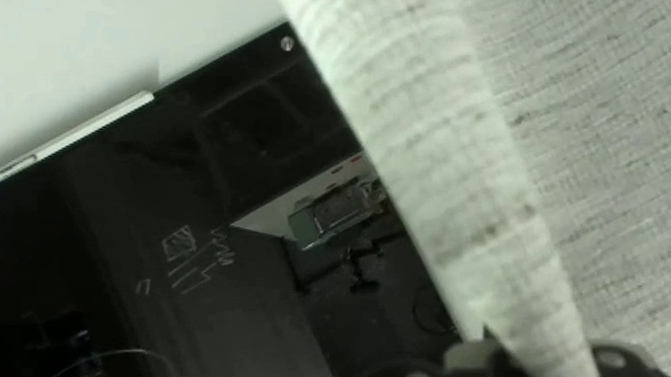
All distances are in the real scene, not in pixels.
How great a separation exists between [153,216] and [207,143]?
17.2cm

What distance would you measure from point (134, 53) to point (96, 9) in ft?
0.378

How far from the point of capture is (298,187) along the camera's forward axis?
4.592 feet

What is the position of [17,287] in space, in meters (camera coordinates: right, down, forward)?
(-0.607, 0.191, 1.458)

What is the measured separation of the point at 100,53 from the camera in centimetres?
147.3

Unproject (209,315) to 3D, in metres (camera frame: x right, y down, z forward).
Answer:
(-0.236, 0.240, 1.401)

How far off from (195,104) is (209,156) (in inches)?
4.03

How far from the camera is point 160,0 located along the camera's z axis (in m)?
1.463

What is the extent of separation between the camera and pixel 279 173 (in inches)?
55.96

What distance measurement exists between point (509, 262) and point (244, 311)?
4.328 ft

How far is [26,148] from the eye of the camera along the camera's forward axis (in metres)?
1.481

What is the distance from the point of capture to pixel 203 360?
1.388 metres

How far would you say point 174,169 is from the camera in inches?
56.66

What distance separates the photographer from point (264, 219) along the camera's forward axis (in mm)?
1408

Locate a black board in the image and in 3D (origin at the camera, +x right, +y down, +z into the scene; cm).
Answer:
(34, 352), at (-56.8, 31.2, 143.2)
